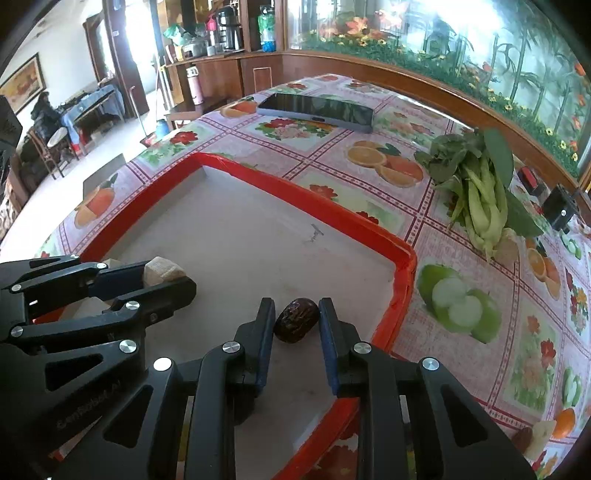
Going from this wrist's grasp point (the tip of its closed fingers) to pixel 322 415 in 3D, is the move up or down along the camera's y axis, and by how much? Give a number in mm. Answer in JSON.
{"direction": "down", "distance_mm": 53}

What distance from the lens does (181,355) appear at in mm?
112

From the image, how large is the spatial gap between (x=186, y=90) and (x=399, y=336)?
2.06 metres

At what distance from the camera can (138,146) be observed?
1.73m

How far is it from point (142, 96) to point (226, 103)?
7.915ft

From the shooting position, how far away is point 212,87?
1.12 m

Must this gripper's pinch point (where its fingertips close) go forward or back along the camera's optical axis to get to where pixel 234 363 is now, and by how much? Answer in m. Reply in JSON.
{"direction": "back", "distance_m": 0.057}

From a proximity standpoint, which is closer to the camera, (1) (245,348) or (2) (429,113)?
(1) (245,348)

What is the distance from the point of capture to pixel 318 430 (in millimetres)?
78

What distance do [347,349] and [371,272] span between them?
0.236 feet

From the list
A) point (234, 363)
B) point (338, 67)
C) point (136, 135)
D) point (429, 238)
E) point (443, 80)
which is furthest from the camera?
point (136, 135)

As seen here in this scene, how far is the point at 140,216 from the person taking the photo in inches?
6.32

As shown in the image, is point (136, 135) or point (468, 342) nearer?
point (468, 342)

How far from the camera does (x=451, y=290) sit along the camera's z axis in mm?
134

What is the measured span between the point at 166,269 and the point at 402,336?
0.483 ft

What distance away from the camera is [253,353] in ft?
0.26

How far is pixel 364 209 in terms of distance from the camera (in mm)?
177

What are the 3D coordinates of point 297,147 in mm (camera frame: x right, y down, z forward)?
(5, -107, 230)

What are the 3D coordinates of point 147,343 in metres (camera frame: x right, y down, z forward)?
(-0.094, 0.062, 0.114)

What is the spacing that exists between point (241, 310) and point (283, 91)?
0.37 m

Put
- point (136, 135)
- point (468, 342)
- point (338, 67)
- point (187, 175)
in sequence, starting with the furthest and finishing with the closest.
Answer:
point (136, 135) > point (338, 67) > point (187, 175) > point (468, 342)

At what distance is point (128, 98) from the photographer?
206.2 cm

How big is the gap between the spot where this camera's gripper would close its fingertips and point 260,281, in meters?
0.03

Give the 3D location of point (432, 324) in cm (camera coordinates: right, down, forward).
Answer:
(9.0, 5.0, 12.1)

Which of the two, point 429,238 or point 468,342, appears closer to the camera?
point 468,342

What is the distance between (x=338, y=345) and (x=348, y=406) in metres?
0.03

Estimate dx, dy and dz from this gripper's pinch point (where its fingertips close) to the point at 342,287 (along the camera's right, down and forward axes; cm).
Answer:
(2.9, -1.1, 0.8)
